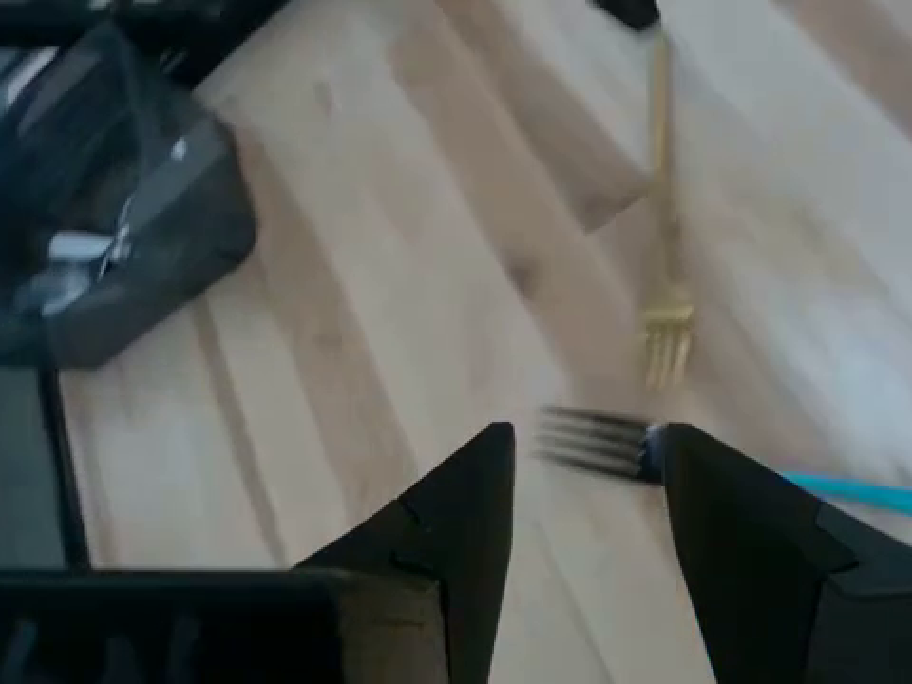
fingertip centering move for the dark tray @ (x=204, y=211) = Left by 203 millimeters, up by 3 millimeters.
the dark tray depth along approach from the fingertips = 264 millimeters.
